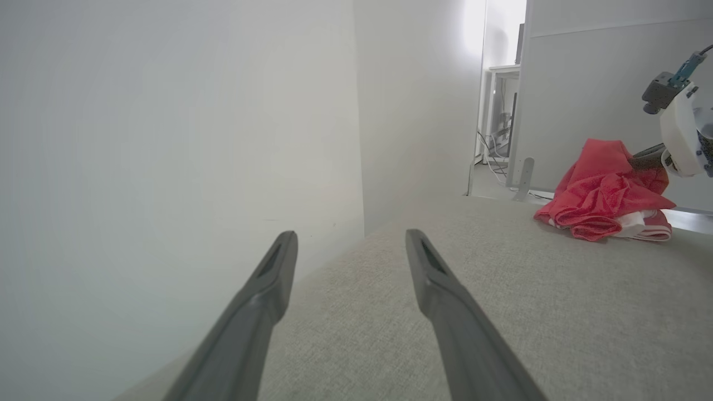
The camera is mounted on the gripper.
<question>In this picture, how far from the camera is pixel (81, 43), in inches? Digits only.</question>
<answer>9.0</answer>
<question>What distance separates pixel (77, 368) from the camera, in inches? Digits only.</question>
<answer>10.4</answer>
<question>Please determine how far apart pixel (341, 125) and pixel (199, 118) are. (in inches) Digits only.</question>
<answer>9.6</answer>
